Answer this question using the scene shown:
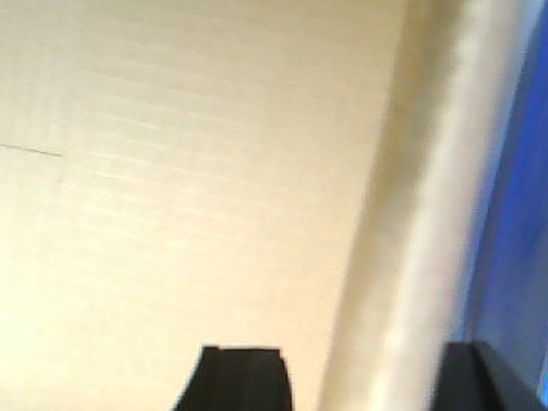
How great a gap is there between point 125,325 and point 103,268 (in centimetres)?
2.6

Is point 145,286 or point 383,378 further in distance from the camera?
point 145,286

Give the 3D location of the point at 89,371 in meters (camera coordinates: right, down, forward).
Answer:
(-0.077, 0.069, 0.318)

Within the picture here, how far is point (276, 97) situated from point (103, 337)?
4.90 inches

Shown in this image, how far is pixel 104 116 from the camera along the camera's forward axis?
0.311m

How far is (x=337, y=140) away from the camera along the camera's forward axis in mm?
300

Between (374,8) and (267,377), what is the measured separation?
8.95 inches

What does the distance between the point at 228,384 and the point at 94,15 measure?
24.5 cm

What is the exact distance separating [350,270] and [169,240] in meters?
0.241

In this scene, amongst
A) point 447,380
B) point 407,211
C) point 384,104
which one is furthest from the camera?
point 384,104

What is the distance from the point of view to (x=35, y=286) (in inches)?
12.69

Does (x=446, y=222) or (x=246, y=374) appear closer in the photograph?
(x=446, y=222)

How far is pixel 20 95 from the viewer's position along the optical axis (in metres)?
0.317

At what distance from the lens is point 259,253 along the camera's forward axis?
30.5cm

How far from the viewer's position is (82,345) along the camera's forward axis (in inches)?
12.56

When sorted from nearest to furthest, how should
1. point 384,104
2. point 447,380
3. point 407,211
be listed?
1. point 407,211
2. point 447,380
3. point 384,104

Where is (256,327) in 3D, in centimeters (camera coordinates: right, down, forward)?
(-0.7, 5.0, 30.5)

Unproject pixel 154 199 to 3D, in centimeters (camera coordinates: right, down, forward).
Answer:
(-4.9, -0.3, 31.0)

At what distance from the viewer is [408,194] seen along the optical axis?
0.236 ft

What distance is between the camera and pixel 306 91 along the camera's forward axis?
0.982 ft

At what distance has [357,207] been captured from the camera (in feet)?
0.991

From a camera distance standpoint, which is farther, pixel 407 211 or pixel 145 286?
pixel 145 286

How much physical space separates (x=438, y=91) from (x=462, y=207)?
12 millimetres
